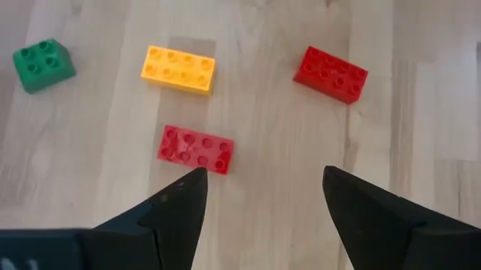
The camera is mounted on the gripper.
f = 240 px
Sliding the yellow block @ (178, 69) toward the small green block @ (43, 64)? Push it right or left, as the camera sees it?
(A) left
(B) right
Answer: (A)
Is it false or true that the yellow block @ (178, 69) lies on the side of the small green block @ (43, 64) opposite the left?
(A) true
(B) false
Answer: (A)
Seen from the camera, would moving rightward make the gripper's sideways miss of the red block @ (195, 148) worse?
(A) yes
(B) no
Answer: (A)
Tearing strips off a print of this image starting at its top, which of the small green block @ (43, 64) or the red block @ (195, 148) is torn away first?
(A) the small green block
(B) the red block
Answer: (A)
